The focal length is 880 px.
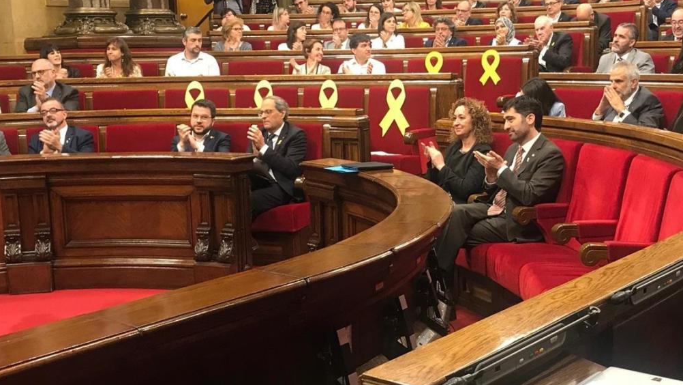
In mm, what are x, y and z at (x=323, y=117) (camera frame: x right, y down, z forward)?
(-99, -422, 5029)

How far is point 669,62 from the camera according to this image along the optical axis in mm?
5888

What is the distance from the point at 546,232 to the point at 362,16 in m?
6.45

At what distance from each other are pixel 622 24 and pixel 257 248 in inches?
108

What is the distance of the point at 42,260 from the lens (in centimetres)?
451

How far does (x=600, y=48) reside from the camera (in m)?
7.10

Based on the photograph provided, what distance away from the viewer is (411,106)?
5.54 metres

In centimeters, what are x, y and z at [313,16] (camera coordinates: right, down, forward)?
(-31, -203, 1027)

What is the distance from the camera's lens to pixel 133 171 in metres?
4.45

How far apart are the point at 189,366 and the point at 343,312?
0.44 metres

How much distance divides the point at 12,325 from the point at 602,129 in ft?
9.14

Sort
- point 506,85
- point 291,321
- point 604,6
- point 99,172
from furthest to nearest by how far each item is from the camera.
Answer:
point 604,6 → point 506,85 → point 99,172 → point 291,321

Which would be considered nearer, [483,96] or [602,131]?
[602,131]

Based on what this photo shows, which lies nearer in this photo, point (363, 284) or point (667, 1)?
point (363, 284)

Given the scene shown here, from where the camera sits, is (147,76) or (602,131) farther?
(147,76)

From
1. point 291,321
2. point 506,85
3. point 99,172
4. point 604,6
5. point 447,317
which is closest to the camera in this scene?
point 291,321

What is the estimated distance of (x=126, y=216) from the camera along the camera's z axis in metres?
4.55

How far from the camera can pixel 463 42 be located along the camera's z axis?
24.9 feet

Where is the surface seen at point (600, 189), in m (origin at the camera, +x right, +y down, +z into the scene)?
(1.13, -0.01, 3.77)

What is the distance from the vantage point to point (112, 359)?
1.73 m

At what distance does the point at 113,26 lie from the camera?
29.4 ft

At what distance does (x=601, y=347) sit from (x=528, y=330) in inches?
11.1

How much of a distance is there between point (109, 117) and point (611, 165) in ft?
9.75
